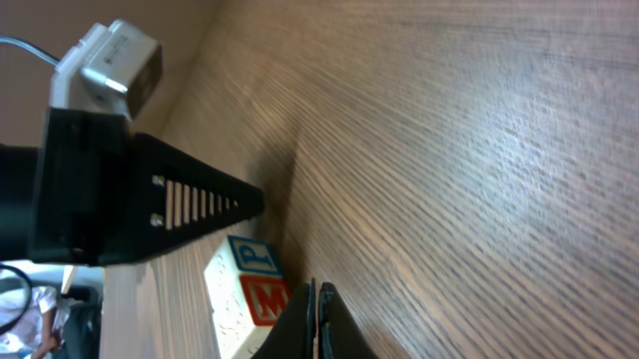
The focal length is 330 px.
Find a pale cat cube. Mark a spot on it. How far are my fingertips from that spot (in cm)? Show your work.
Where the fingertips would meet: pixel (315, 297), depth ≈ 9.5 cm
Pale cat cube: pixel (250, 293), depth ≈ 15.6 cm
Forward = object depth − fingertip depth = 15.6 − 9.5 = 6.1 cm
Right of the fingertips ≈ -3.2 cm
Down from the fingertips ≈ 2.1 cm
Total distance = √(forward² + right² + down²) = √(6.1² + (-3.2)² + 2.1²) = 7.2 cm
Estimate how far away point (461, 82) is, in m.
0.131
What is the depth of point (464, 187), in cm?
11.9
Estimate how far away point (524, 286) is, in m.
0.097
